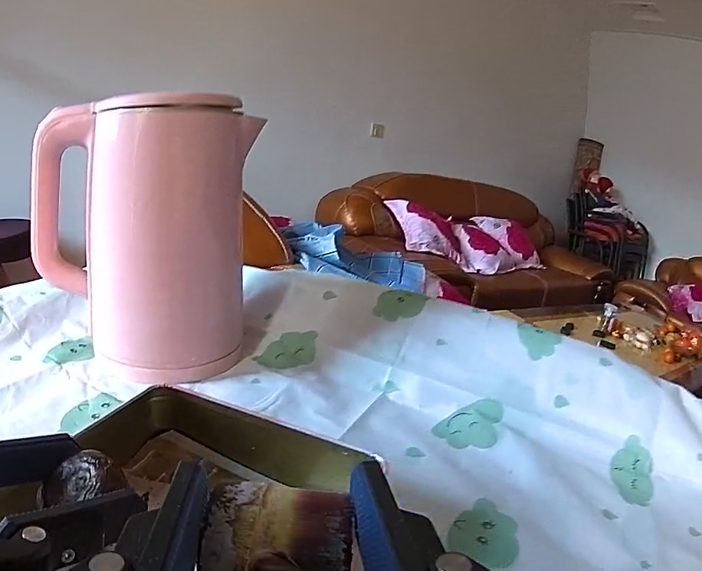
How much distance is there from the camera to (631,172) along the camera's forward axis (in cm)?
376.6

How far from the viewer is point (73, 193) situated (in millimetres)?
1892

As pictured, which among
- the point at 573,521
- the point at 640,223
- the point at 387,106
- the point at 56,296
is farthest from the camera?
the point at 640,223

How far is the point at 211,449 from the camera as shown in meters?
0.27

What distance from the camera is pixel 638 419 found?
0.33 meters

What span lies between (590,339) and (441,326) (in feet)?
4.78

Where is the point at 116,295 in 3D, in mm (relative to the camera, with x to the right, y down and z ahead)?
(-182, 4, 337)

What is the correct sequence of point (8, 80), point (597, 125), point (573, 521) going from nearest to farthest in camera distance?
point (573, 521), point (8, 80), point (597, 125)

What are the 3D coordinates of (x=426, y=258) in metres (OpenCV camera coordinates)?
(0.368, -0.134, 2.275)

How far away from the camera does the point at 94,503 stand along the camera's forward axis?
0.12 metres

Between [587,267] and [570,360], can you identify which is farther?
[587,267]

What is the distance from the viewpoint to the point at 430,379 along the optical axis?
387mm

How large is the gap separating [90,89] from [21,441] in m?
2.38

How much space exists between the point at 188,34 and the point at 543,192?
10.430 feet

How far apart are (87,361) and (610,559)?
0.43m

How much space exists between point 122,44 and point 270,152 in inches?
40.63

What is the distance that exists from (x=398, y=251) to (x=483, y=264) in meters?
0.59

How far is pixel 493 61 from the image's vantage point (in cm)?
331.3

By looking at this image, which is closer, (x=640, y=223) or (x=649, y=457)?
(x=649, y=457)

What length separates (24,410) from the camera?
275 millimetres

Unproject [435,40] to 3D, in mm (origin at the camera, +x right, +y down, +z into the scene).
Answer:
(650, -1740, 2982)

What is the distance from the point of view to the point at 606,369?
36.1cm

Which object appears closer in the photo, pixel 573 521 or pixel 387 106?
pixel 573 521
